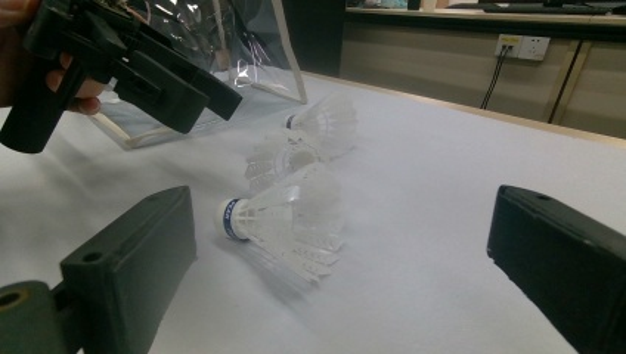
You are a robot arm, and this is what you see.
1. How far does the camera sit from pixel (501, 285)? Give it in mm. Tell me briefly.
Along the camera's viewing axis, pixel (501, 285) is 177 mm out.
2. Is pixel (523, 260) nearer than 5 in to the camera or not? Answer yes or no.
Yes.
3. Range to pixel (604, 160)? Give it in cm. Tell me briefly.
The depth of pixel (604, 160) is 30.9 cm.
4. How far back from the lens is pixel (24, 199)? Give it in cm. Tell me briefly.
In this image, the depth of pixel (24, 199) is roughly 25.0 cm.
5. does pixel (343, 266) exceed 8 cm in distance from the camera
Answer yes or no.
Yes.
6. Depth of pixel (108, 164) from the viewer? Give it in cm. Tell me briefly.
Measured from the camera, pixel (108, 164) is 30.1 cm away.
